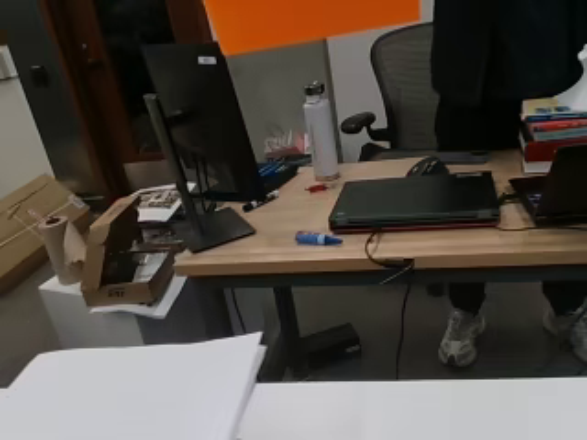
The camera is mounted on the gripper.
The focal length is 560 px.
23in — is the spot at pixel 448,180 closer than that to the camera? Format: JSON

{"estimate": false}

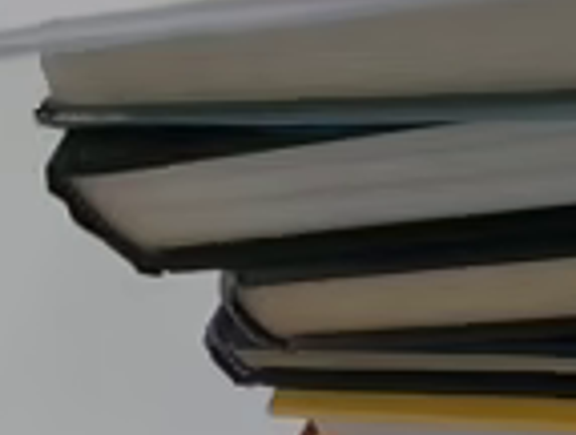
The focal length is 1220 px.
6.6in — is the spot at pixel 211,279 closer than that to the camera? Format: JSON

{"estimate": false}

